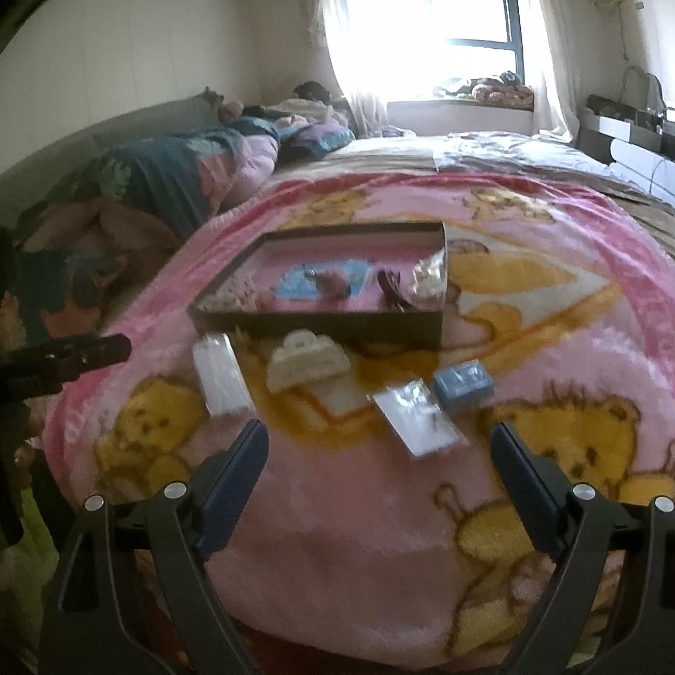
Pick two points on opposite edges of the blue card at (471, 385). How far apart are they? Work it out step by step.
Physical span ≈ 4.6 cm
Edges: (434, 396), (492, 379)
Span in pixels = √((492 - 434)² + (396 - 379)²) = 60 px
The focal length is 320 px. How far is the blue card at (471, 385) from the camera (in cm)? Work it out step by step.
Distance from the camera = focal length × physical span / span in pixels = 320 × 4.6 / 60 = 24.5 cm
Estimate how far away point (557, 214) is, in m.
0.521
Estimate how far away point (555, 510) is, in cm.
6.5
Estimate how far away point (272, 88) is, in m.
2.106
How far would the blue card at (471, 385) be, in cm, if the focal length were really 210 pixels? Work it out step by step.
Distance from the camera = focal length × physical span / span in pixels = 210 × 4.6 / 60 = 16.1 cm
